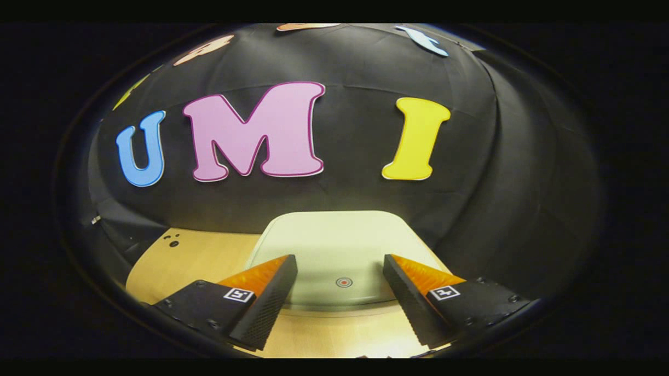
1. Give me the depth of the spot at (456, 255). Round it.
57 centimeters.
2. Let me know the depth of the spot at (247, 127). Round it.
32 centimeters.
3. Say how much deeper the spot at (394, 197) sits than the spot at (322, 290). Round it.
37 centimeters.
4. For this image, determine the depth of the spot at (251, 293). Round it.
6 centimeters.
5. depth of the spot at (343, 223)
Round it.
25 centimeters.
